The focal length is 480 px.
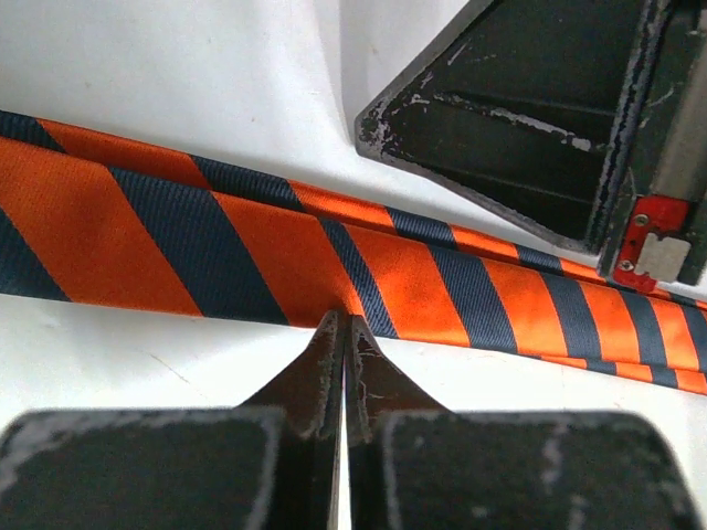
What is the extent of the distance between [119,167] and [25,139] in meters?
0.021

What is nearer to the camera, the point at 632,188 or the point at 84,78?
the point at 632,188

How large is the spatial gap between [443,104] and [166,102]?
0.075m

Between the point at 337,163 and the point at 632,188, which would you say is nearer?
the point at 632,188

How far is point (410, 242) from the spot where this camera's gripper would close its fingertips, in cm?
3.9

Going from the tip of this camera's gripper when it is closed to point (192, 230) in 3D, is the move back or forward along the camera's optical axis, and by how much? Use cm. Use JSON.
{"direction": "back", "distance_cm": 2.1}

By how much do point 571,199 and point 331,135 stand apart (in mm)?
75

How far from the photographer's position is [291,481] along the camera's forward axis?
0.043 metres

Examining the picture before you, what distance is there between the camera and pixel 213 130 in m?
0.134

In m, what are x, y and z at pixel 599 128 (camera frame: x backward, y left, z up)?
(-0.105, -0.055, 0.030)

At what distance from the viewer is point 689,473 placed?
0.291m

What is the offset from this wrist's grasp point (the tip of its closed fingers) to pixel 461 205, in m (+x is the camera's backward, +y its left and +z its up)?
(-0.031, -0.044, 0.040)

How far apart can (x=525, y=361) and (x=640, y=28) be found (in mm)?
154

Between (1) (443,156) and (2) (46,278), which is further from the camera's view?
(1) (443,156)

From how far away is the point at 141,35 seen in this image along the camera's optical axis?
4.85 inches

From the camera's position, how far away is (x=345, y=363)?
0.111 m

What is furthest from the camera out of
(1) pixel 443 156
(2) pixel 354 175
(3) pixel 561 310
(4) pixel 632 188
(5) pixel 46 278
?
(3) pixel 561 310

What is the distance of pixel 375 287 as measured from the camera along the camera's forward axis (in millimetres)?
160

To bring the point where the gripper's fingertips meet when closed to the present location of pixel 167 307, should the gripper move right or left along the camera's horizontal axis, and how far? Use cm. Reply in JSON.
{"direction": "left", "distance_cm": 4.8}

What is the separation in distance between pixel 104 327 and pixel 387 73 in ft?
0.385

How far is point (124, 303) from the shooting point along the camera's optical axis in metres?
0.124

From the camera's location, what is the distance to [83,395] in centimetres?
12.6

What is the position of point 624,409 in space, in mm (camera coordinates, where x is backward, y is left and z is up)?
(-248, -143, -76)

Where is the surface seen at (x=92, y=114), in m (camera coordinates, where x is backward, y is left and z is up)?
(-0.120, 0.066, 0.038)

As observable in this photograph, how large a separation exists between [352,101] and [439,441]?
0.453 ft

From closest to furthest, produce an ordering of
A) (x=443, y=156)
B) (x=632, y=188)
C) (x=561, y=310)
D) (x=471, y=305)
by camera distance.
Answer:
(x=632, y=188) → (x=443, y=156) → (x=471, y=305) → (x=561, y=310)

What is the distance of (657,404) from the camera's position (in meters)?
0.264
